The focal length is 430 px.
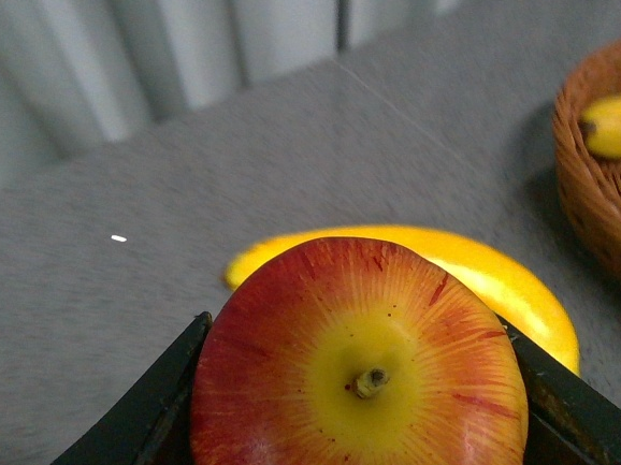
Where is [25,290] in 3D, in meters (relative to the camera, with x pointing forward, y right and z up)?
(0.263, -0.179, -0.036)

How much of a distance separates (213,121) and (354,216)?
0.513ft

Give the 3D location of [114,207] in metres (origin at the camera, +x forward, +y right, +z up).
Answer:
(0.305, -0.142, 0.018)

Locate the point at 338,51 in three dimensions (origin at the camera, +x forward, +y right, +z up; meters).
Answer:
(0.427, 0.028, 0.181)

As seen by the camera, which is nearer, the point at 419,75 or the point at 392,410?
the point at 392,410

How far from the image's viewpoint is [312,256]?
0.081 metres

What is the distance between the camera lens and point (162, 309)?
0.254 m

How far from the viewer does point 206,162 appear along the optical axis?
1.091 feet

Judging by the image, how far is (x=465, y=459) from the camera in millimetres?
64

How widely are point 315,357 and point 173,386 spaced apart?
0.079 ft

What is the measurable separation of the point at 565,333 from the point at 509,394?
165mm

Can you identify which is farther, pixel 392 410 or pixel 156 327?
pixel 156 327

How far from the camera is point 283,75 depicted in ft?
1.322

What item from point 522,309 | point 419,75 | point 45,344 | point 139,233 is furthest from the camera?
point 419,75

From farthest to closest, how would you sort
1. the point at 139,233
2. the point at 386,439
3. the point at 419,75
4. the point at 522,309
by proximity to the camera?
the point at 419,75, the point at 139,233, the point at 522,309, the point at 386,439

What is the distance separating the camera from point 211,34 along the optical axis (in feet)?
1.155

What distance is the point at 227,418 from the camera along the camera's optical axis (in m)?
0.067

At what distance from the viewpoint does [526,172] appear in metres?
0.316

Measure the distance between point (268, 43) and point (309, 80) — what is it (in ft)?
0.177

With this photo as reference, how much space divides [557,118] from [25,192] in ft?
1.215

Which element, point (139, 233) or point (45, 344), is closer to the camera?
point (45, 344)

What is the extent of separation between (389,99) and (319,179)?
11.5 centimetres

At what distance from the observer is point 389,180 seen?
31.4 centimetres
